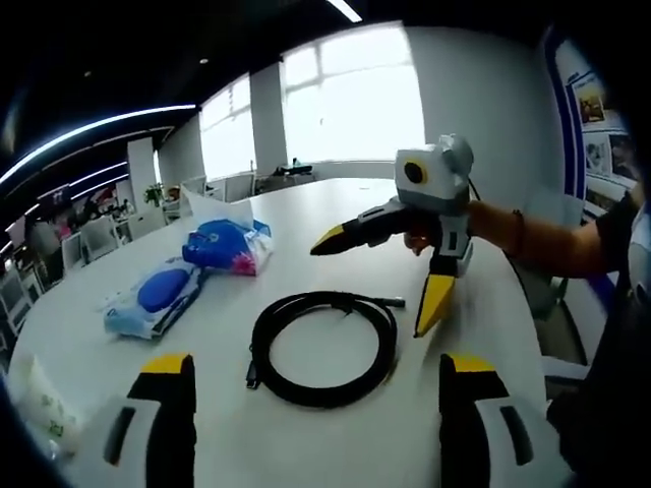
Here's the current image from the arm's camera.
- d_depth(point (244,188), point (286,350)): 2.16 m
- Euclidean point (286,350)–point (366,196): 0.79 m
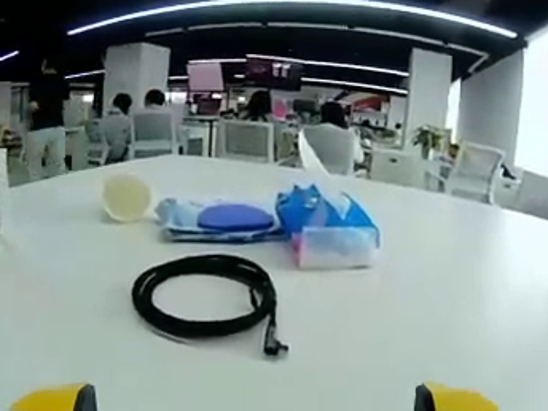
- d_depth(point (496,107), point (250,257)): 4.14 m
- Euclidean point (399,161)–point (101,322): 3.38 m
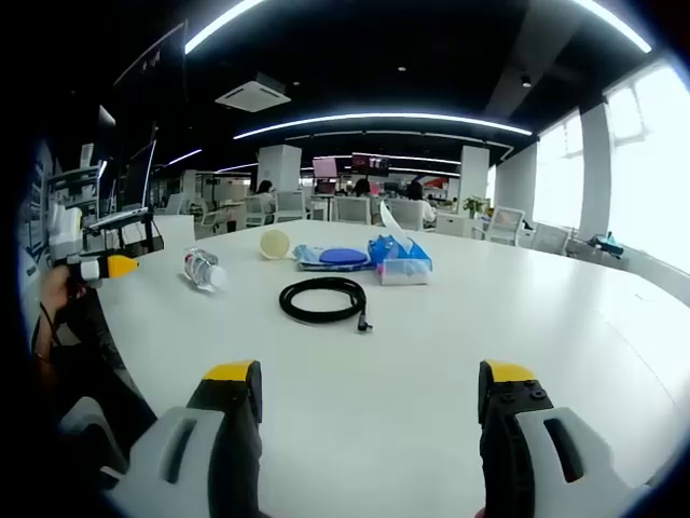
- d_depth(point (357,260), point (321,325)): 0.24 m
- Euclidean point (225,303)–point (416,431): 0.30 m
